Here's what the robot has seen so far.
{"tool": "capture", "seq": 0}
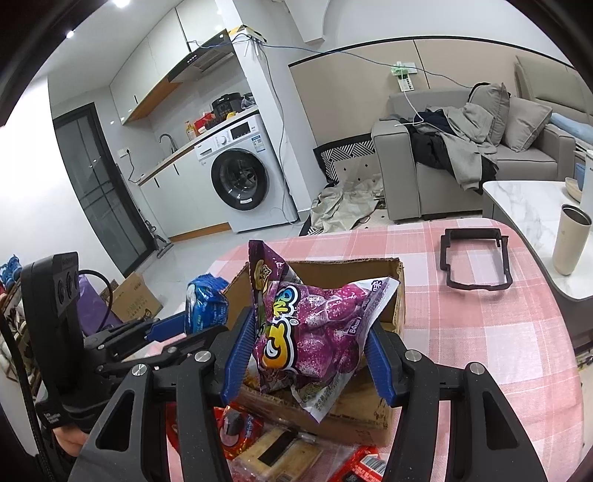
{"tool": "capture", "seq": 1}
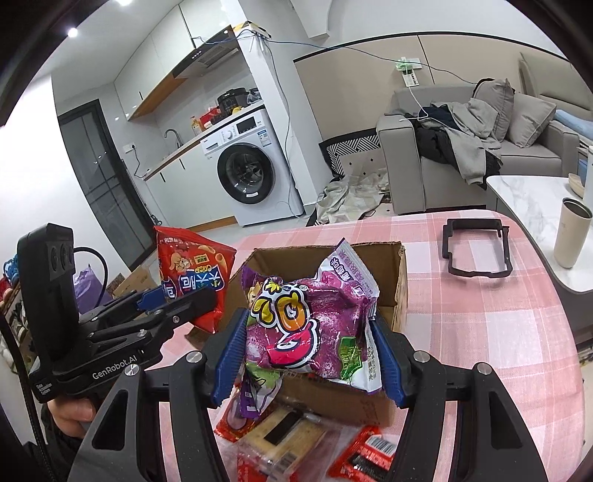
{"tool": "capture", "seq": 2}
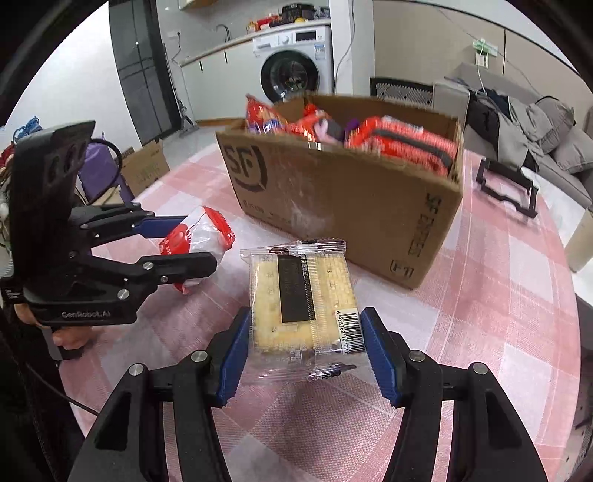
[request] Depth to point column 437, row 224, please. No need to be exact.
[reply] 0.12 m
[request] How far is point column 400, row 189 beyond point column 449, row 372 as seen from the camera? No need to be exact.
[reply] 0.05 m
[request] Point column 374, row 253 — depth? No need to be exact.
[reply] 0.16 m
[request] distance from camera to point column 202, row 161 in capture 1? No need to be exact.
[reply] 1.80 m
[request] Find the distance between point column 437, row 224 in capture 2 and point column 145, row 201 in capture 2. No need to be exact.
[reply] 0.41 m
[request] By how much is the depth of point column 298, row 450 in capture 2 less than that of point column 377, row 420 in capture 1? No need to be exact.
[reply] 0.04 m
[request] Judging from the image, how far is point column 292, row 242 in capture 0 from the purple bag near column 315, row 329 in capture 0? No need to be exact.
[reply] 0.44 m
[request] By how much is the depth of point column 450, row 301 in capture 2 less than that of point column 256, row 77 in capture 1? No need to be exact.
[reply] 0.98 m
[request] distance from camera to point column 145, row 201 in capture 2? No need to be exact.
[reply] 0.31 m
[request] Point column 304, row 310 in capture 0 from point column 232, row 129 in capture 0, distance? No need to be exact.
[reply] 1.67 m
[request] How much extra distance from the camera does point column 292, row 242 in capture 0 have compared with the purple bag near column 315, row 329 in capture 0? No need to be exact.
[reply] 0.43 m
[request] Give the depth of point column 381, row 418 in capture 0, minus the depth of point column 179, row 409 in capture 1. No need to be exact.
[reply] 0.05 m
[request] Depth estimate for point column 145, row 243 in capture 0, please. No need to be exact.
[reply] 2.28 m
